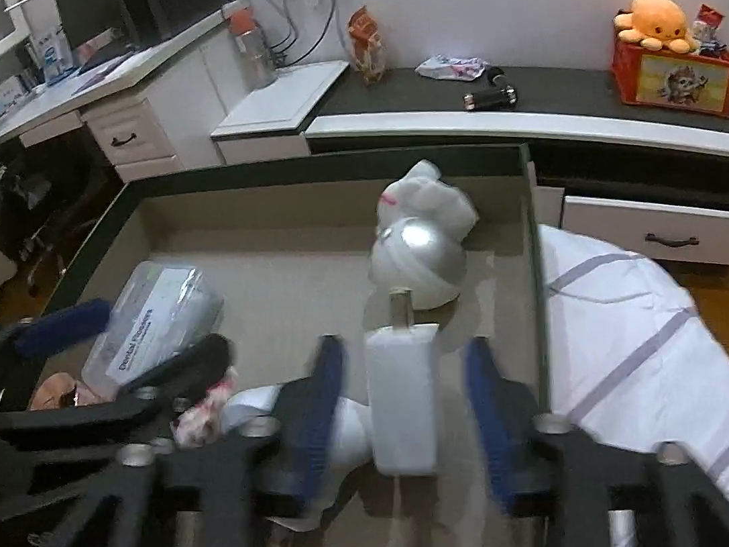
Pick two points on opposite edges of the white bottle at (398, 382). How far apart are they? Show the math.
Actual size ~ 2.2 cm
Edges: (367, 382), (433, 382)
Size in the image = 433 - 367 = 66 px
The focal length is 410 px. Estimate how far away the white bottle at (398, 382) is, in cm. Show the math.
Depth = focal length * actual size / size in the image = 410 * 2.2 / 66 = 13.7 cm
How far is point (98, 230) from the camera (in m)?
0.231
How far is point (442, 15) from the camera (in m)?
1.032
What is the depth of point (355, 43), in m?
1.053
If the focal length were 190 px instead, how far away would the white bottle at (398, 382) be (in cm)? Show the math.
Depth = focal length * actual size / size in the image = 190 * 2.2 / 66 = 6.3 cm
